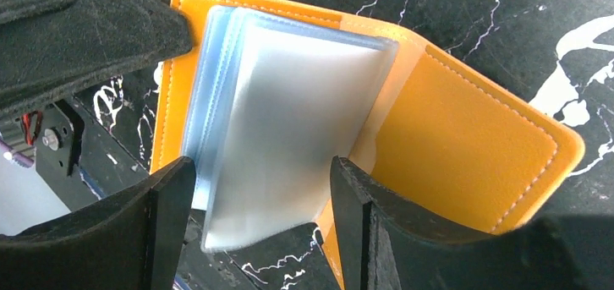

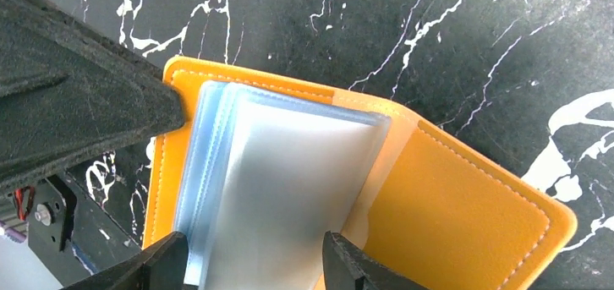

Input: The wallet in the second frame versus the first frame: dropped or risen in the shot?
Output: Dropped
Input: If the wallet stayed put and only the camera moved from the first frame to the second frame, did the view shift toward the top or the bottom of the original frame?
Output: The top
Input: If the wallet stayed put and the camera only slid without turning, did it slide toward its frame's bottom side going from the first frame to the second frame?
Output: No
